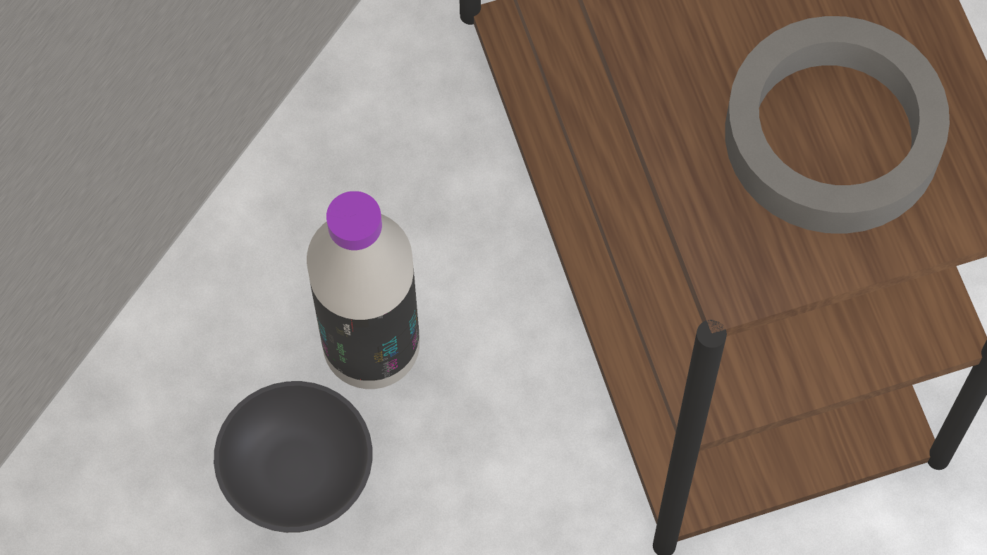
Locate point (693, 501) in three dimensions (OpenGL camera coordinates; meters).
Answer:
(0.120, -0.134, -1.436)

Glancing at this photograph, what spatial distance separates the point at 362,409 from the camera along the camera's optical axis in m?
1.470

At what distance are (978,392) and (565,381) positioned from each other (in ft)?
0.886

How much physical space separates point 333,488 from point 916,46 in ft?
1.557

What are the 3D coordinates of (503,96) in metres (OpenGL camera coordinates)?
(0.007, 0.117, -1.542)

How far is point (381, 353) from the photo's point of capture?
142.3 cm

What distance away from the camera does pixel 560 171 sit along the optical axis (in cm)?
152.1

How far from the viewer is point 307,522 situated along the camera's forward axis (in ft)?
4.683

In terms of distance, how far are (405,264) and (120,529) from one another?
0.252 m

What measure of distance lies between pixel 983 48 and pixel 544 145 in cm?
29.8

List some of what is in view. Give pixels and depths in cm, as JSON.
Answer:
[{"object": "bowl", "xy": [292, 456], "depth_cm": 145.4}]

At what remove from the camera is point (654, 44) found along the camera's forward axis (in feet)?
3.848

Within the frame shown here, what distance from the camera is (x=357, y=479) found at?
1.436 m

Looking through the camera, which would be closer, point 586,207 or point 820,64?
point 820,64

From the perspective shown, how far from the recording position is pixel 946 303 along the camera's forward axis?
1.302 metres

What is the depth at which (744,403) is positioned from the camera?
1280mm

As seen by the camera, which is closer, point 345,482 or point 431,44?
point 345,482

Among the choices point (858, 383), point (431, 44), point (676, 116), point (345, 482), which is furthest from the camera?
point (431, 44)
